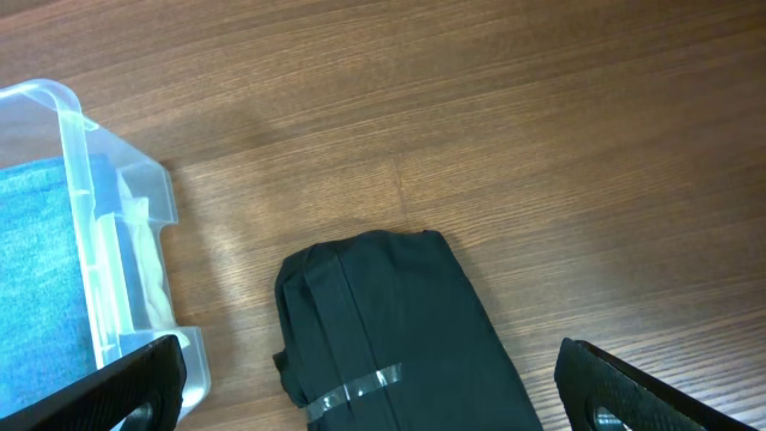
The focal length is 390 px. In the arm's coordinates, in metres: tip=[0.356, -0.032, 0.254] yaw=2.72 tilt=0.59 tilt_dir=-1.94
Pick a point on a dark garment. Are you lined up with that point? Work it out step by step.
Dark garment: at (378, 304)
Going straight down, the gripper lands at: (390, 300)
Gap right in the picture ≈ -0.009 m
Gap up in the picture ≈ -0.003 m
Picture right, in the arm's axes = (cos(yaw), sin(yaw)) = (cos(2.72), sin(2.72)) = (-0.912, 0.409)
Picture up, in the arm's axes = (-sin(yaw), cos(yaw)) = (-0.409, -0.912)
Move = gap right · picture right + gap up · picture up = -0.009 · (-0.912, 0.409) + (-0.003) · (-0.409, -0.912) = (0.009, -0.001) m
Target = tip + move = (0.356, -0.032) + (0.009, -0.001) = (0.365, -0.033) m
Length of the move = √(0.009² + (-0.001)²) = 0.009 m
Lined up (within 0.02 m)? 0.009 < 0.02, so yes
